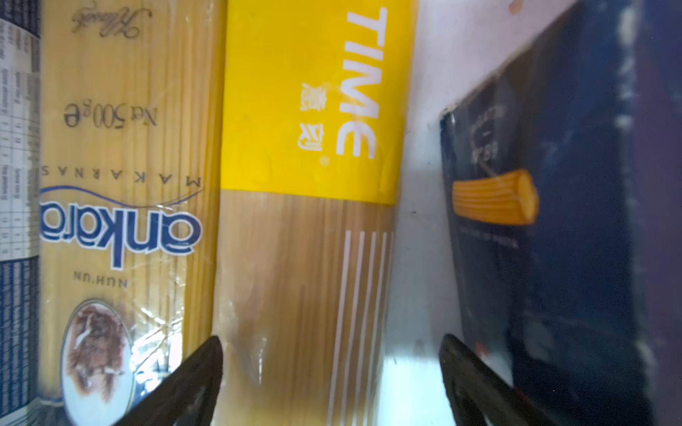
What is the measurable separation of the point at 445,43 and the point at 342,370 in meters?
0.145

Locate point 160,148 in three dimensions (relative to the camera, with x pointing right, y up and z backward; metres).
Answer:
(-0.070, 0.025, -0.100)

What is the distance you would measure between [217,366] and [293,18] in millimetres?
125

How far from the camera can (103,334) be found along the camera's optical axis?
103mm

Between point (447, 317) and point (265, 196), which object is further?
point (447, 317)

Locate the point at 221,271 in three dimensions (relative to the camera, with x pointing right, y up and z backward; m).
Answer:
(-0.044, -0.023, -0.099)

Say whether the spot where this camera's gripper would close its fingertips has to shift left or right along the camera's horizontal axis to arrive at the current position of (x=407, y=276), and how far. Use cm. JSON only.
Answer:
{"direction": "right", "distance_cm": 4.1}

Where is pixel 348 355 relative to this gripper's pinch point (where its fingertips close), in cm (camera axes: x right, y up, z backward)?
(1.0, -0.4, -0.3)

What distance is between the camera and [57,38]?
0.102 metres

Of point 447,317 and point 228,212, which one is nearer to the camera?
point 228,212

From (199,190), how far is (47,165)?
0.232 ft

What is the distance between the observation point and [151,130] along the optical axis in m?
0.099

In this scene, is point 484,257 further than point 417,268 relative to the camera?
No

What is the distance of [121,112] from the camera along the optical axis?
0.100 meters

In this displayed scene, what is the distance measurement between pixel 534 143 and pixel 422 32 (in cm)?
8.6

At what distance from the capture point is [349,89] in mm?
88

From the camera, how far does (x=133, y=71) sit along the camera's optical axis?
0.099 metres

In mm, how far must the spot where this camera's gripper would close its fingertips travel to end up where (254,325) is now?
29

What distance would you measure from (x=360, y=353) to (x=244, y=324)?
49 mm

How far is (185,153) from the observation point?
4.00 inches

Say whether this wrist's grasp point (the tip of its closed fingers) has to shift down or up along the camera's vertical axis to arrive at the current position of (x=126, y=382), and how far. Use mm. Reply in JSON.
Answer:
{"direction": "down", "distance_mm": 18}

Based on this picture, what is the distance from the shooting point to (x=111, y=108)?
10.0 centimetres

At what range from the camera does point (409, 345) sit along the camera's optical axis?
120mm

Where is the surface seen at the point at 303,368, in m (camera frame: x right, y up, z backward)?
(-0.009, -0.059, -0.096)
